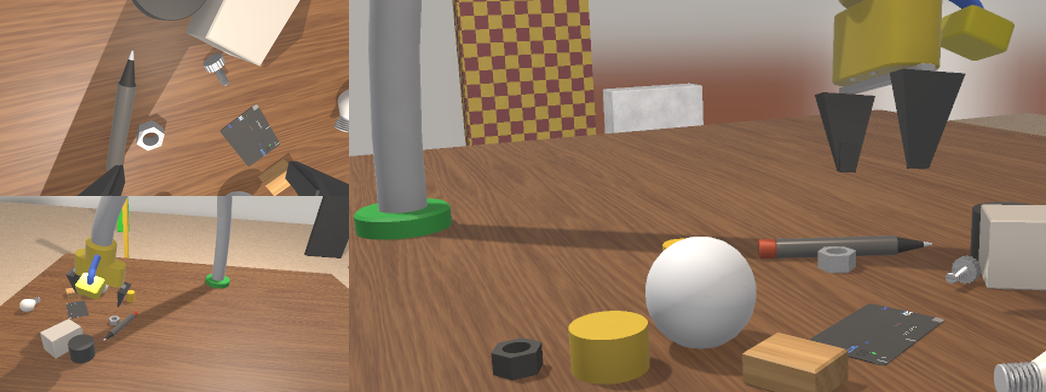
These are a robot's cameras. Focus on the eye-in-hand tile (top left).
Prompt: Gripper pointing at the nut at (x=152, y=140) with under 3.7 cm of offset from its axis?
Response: No

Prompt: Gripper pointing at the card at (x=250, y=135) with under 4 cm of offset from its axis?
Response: No

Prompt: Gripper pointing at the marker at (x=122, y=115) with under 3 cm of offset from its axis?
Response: No

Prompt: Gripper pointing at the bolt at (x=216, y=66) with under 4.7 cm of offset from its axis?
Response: No

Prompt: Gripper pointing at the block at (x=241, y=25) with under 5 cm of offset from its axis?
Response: No

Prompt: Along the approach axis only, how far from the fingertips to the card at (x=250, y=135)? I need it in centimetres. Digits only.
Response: 10.2

